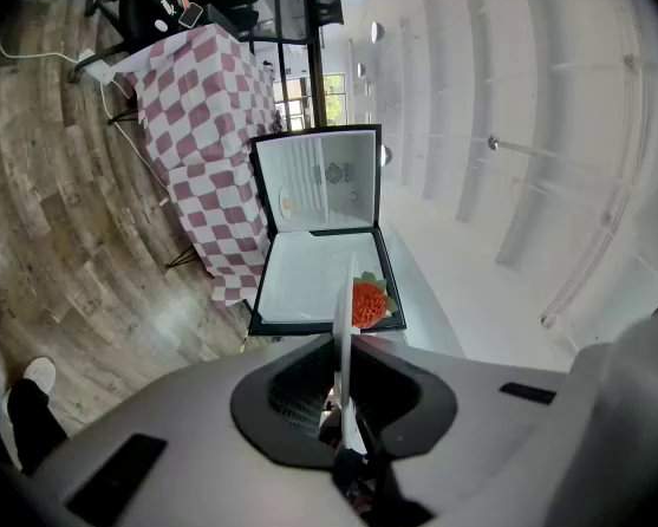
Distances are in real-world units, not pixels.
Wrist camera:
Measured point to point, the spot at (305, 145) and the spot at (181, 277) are 106.8 cm apart.
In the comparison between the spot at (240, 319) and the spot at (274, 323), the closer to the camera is the spot at (274, 323).
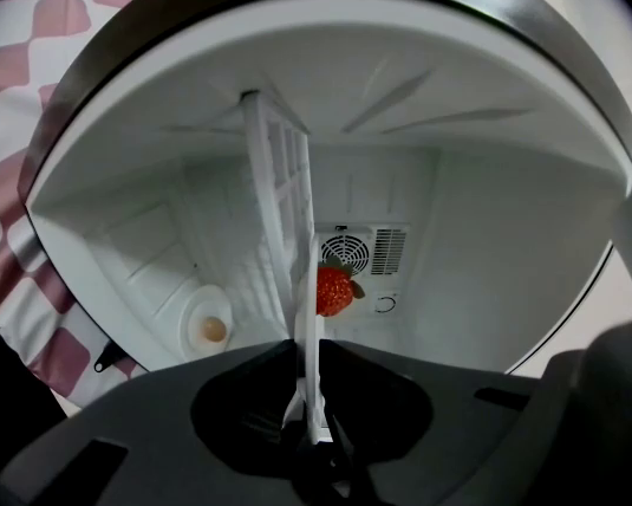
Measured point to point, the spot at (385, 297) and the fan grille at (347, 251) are 13.5 cm apart.
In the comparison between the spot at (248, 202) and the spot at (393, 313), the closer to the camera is the spot at (248, 202).
